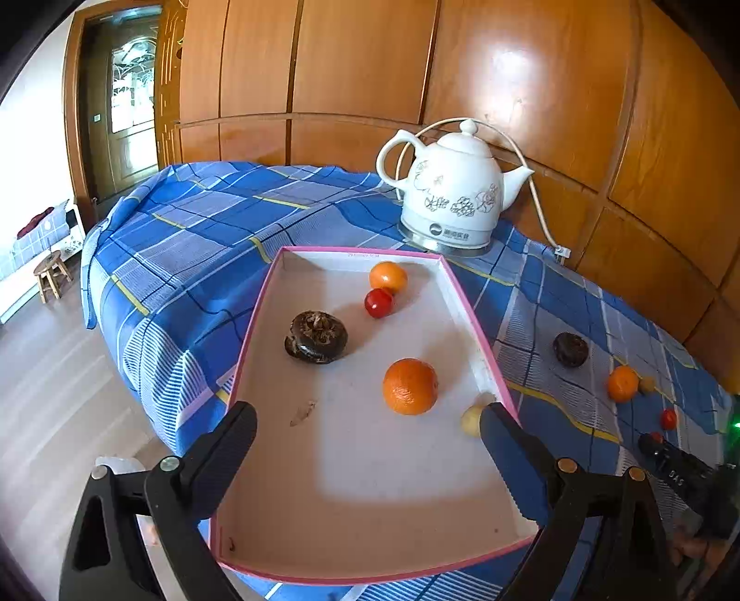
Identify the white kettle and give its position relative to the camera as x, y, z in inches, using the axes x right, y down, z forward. (4.5, -6.9, 13.0)
